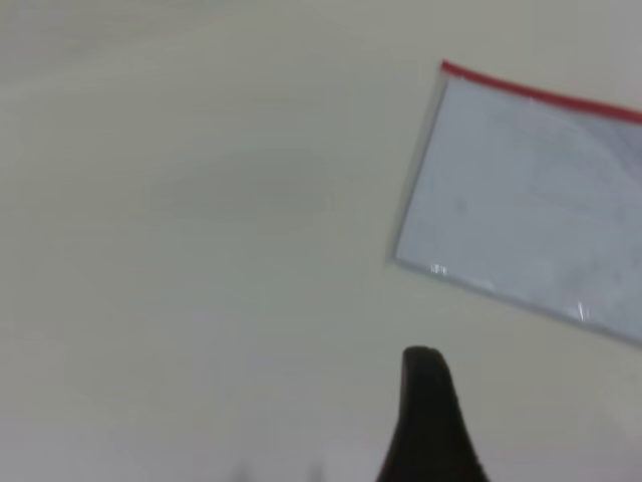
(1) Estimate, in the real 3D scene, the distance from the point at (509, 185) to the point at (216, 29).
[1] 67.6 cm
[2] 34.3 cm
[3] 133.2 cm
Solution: [2] 34.3 cm
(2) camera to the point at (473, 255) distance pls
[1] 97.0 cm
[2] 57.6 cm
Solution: [2] 57.6 cm
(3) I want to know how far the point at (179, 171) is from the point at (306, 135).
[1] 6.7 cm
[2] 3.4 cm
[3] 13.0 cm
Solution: [3] 13.0 cm
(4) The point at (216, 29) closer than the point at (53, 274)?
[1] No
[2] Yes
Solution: [1] No
